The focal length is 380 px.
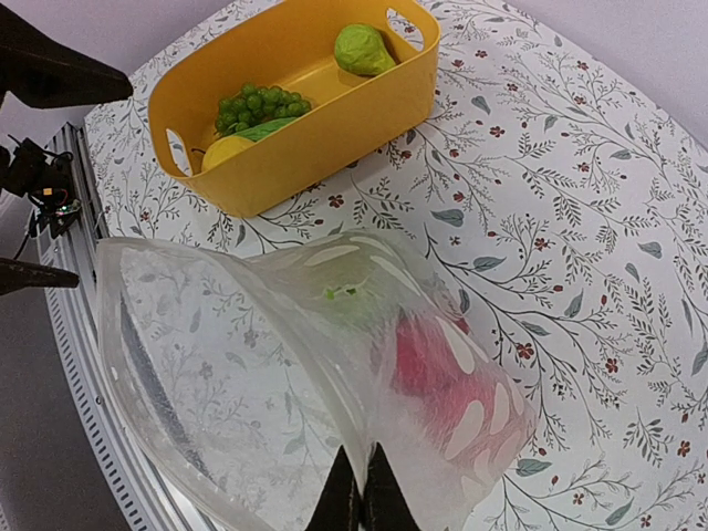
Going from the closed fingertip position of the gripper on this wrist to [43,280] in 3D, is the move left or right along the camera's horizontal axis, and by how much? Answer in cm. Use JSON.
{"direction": "left", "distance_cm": 10.5}

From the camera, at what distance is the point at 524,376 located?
0.993 ft

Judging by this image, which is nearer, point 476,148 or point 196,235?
point 476,148

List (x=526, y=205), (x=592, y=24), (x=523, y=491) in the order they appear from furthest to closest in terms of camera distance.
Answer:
(x=592, y=24) > (x=526, y=205) > (x=523, y=491)

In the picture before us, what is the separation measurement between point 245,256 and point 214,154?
0.377ft

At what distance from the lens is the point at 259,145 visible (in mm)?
300

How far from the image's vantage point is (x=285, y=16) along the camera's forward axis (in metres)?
0.40

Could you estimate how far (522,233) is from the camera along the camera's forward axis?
347 millimetres

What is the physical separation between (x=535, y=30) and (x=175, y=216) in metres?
0.57

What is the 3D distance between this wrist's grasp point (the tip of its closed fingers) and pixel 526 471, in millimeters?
267

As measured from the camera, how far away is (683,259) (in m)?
0.30

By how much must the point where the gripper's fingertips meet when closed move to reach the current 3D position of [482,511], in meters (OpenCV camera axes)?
(0.110, 0.166, 0.175)

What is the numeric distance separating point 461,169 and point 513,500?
331 mm

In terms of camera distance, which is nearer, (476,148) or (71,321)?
(476,148)

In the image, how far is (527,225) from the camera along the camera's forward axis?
0.35 meters

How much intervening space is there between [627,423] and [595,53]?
19.13 inches

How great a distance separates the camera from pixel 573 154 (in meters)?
0.36

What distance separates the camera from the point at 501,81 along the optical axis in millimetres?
417

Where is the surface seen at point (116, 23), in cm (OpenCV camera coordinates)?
(-47.6, -47.7, 54.1)

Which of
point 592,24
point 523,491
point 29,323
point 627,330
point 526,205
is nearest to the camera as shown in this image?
point 523,491

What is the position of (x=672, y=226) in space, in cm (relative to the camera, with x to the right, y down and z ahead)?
(34.9, -4.1, 31.2)

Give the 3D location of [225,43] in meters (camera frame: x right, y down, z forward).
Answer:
(-0.160, -0.269, 0.390)

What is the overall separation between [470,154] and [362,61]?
17.4cm

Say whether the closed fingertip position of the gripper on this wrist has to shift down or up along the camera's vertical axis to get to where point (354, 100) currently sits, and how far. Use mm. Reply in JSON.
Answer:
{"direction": "up", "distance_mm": 195}

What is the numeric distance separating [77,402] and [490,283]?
0.52 meters

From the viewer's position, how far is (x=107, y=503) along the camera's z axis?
325 millimetres

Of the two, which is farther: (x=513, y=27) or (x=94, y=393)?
(x=513, y=27)
